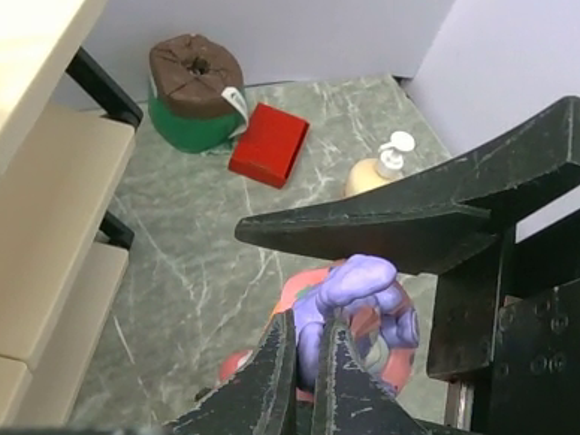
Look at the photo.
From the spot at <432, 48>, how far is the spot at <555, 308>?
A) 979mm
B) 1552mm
A)
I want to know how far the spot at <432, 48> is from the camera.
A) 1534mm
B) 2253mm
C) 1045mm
C)
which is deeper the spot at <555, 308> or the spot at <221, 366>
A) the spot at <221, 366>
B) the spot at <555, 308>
A)
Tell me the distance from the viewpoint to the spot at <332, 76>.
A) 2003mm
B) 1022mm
B)
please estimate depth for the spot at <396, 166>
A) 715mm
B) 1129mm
A)
